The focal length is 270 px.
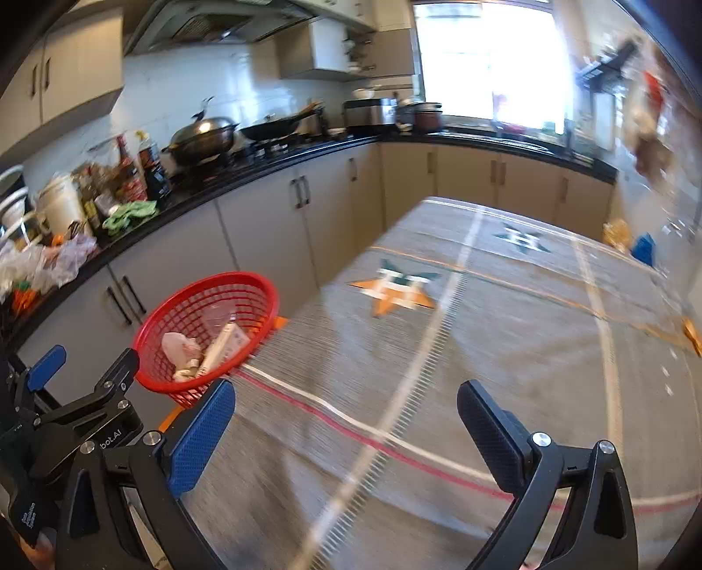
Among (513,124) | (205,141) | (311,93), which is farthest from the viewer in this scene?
(311,93)

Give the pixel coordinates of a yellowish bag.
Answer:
(616, 233)

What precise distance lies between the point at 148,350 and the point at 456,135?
70.41 inches

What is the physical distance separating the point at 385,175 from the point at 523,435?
174.3 centimetres

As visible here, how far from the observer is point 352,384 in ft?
0.696

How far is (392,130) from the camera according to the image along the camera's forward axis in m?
1.491

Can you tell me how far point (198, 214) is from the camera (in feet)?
2.298

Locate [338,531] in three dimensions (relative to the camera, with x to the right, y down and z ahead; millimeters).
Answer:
(-5, 142, 122)

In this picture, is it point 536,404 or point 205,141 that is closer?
point 536,404

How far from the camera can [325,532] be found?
4.77 inches

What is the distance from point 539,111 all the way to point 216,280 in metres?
2.153

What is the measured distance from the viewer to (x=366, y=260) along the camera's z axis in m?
0.357

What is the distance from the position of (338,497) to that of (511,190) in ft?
5.167

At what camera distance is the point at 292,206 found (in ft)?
3.417

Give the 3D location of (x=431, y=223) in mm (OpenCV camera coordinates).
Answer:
(149, -137, 437)

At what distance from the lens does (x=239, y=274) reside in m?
0.359

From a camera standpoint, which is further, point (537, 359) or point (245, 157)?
point (245, 157)

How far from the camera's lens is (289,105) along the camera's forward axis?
1417mm
